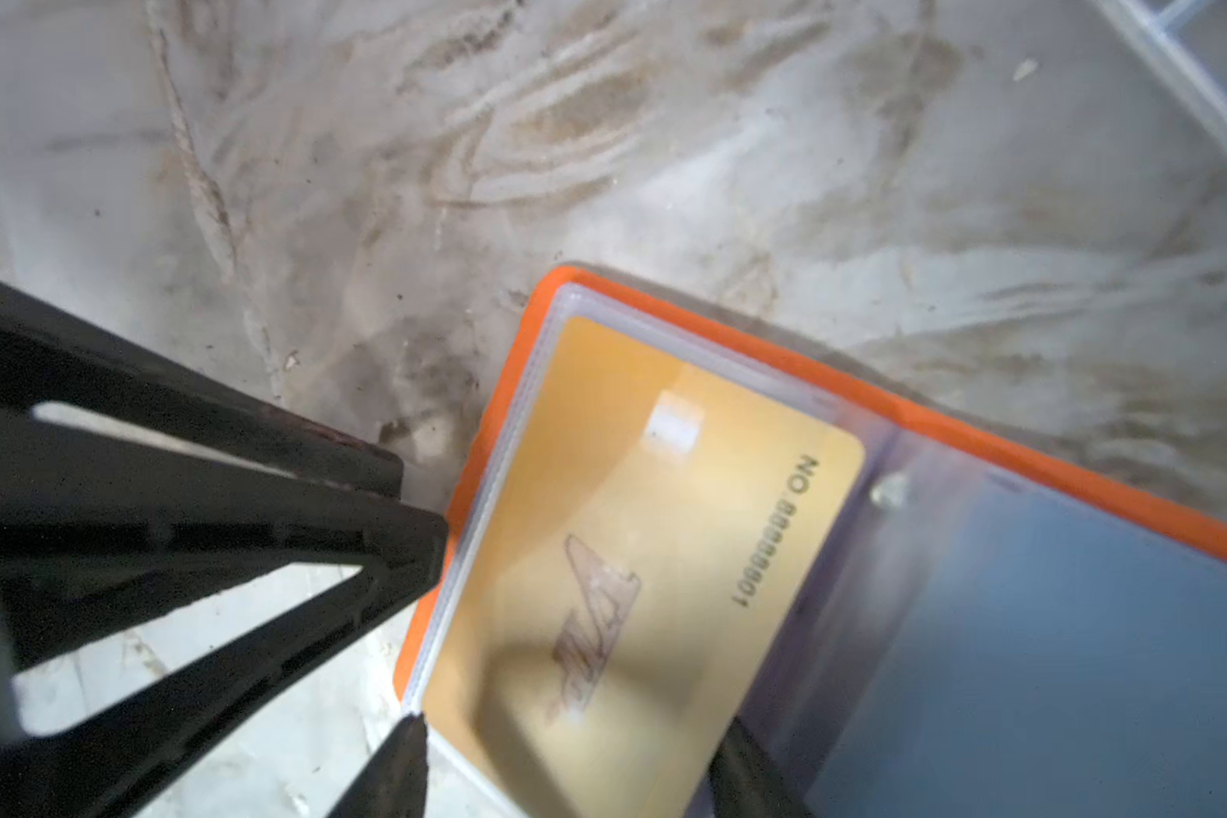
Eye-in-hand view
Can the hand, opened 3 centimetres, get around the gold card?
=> nope
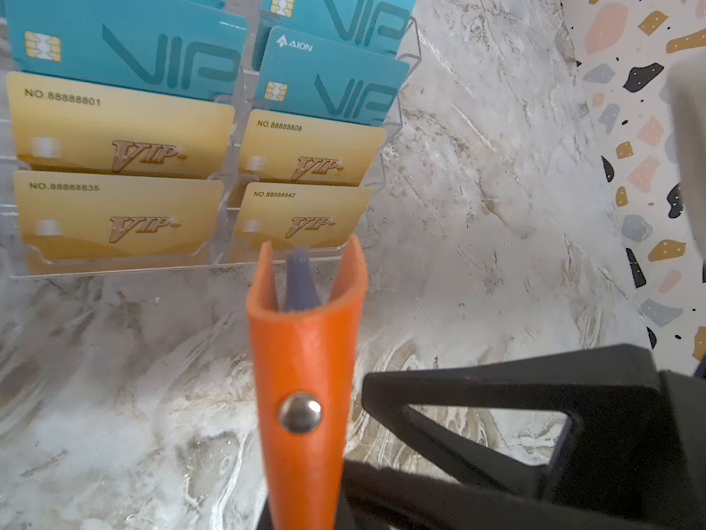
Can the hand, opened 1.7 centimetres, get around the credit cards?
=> nope
